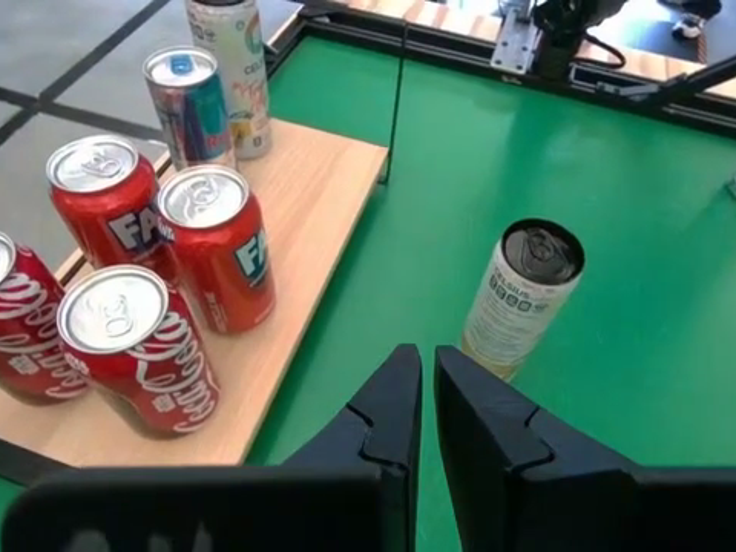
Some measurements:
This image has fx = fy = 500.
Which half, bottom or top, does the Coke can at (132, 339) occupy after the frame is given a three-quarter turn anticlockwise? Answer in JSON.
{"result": "top"}
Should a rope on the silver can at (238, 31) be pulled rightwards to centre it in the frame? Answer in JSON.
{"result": "yes"}
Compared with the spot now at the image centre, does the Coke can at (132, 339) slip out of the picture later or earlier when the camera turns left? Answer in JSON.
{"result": "later"}
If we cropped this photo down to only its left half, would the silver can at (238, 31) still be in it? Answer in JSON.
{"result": "yes"}
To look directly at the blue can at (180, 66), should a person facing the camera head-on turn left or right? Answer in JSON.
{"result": "right"}
